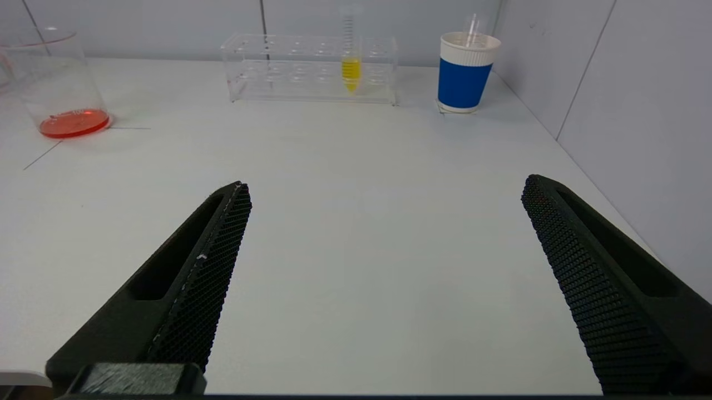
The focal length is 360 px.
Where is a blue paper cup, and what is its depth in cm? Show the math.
Pixel: (465, 61)
Edge pixels: (466, 113), (470, 46)
Apparent size = sqrt((470 - 466)^2 + (113 - 46)^2) = 67 px
Real size ≈ 9.0 cm
Distance from the camera = focal length * real size / apparent size = 360 * 9.0 / 67 = 48.4 cm
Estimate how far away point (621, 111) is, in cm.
33.9
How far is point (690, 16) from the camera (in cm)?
27.1
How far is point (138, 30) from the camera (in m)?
0.632
